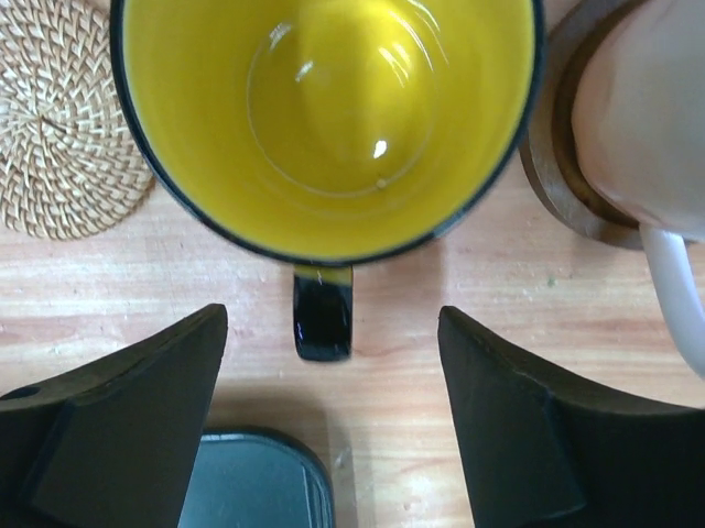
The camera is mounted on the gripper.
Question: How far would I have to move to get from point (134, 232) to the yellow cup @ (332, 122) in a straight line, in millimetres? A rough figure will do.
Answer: 100 millimeters

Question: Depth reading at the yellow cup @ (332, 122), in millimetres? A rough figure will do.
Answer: 171 millimeters

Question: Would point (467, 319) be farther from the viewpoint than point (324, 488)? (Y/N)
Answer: N

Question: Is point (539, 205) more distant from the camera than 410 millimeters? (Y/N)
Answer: N

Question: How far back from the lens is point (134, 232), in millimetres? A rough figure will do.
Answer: 190 millimeters

